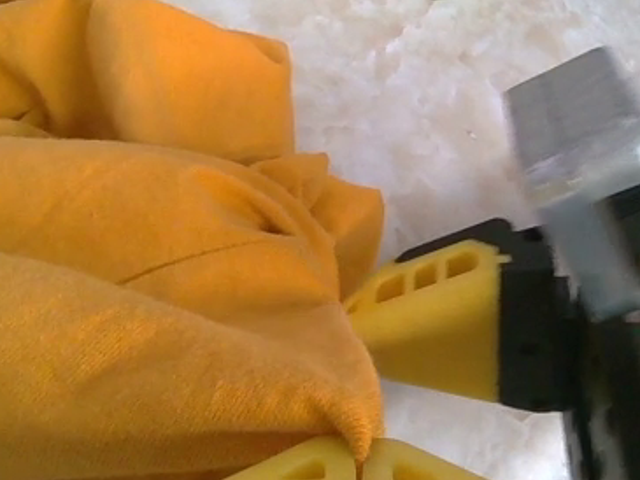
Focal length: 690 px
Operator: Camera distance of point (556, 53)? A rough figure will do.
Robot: I'd say 475 millimetres.
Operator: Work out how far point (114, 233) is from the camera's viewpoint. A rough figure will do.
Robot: 160 millimetres from the camera.
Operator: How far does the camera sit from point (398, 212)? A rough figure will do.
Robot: It's about 357 millimetres away.
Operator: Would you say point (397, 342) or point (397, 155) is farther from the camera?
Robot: That would be point (397, 155).
